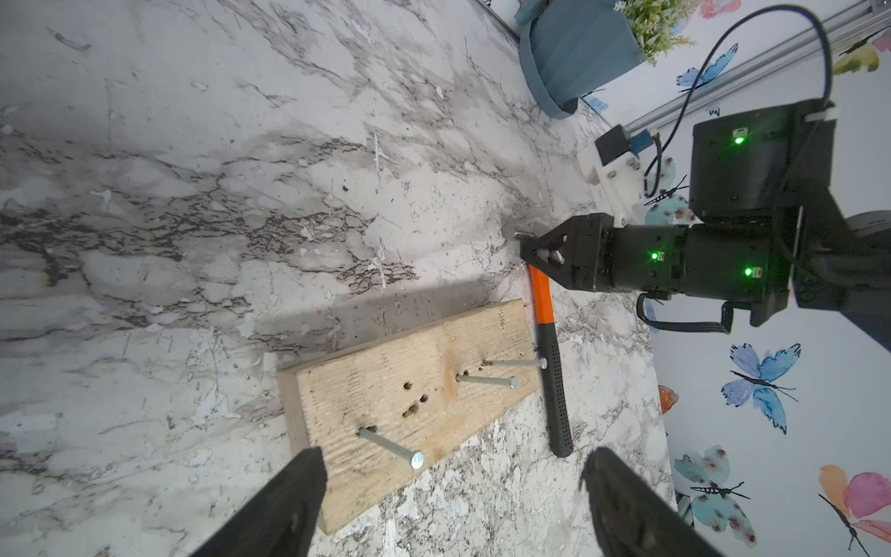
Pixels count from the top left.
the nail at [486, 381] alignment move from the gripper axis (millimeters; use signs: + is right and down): (+25, +65)
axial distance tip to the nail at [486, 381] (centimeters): 10
